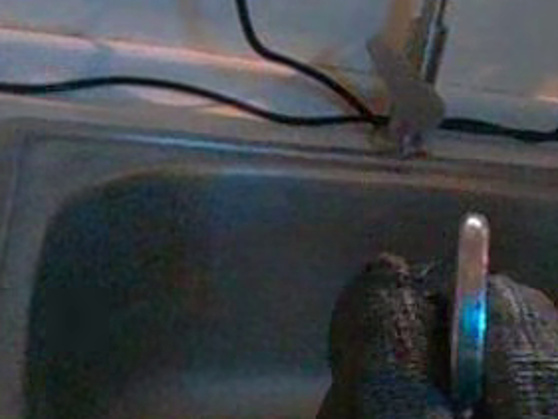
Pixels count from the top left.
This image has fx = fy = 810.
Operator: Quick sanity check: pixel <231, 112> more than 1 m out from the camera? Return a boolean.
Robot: False
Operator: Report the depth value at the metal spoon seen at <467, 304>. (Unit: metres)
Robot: 0.077 m.
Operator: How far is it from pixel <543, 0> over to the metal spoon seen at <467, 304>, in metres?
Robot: 0.563 m.
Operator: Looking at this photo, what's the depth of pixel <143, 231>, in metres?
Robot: 0.461 m.
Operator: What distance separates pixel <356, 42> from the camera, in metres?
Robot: 0.562 m.
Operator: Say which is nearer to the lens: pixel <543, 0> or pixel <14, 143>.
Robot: Pixel <14, 143>.
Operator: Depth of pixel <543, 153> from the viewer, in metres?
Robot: 0.598 m.
